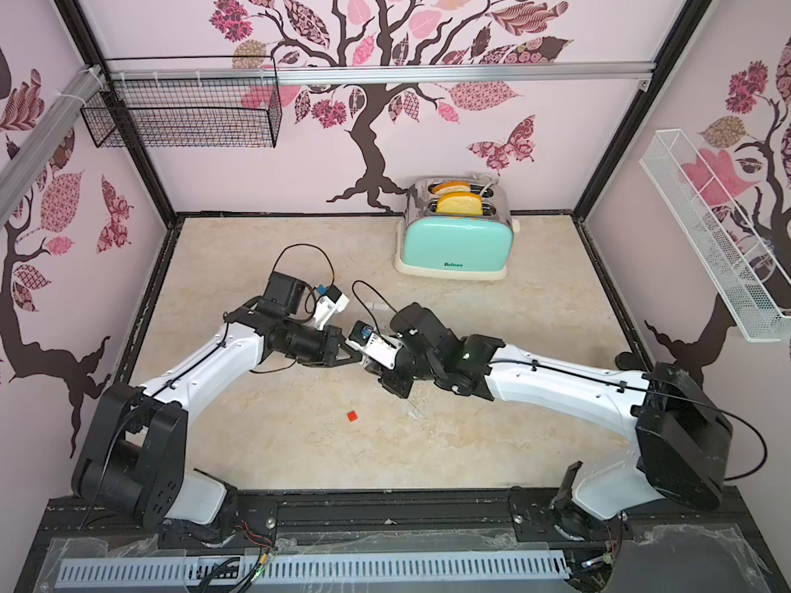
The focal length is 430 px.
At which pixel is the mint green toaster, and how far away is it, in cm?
(450, 230), 98.3 cm
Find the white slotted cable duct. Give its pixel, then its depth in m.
(525, 563), 0.716 m
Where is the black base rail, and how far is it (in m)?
(463, 526), 0.760 m
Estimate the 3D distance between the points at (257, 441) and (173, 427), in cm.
46.1
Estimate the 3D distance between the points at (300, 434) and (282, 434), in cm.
3.7
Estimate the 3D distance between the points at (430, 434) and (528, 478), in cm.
19.1
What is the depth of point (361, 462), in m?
0.822
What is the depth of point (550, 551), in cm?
72.3
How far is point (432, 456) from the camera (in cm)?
82.8
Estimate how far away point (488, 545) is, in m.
0.729
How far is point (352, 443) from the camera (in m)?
0.842
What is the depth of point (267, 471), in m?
0.819
